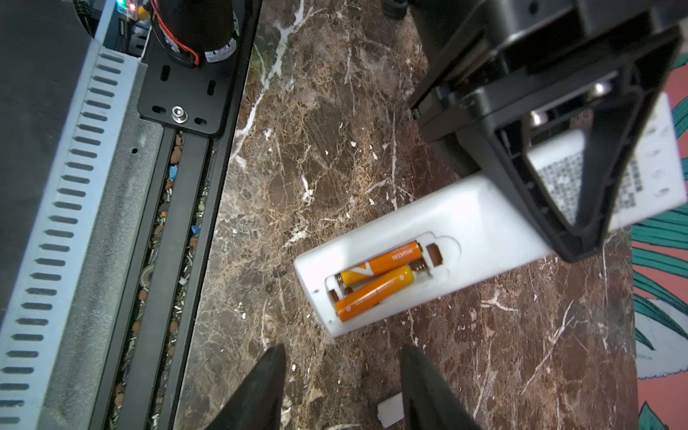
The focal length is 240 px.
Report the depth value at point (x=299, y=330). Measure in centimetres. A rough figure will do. approx. 25 centimetres
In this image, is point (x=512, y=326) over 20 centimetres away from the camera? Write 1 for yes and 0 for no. 1
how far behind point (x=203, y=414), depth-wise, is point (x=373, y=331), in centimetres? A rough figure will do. approx. 6 centimetres
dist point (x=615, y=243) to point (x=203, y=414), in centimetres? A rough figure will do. approx. 68 centimetres
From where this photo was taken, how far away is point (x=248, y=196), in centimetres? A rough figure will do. approx. 25 centimetres
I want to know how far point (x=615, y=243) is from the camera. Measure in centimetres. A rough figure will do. approx. 44 centimetres
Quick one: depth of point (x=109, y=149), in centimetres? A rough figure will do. approx. 21 centimetres
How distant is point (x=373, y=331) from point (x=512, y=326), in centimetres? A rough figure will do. approx. 22 centimetres
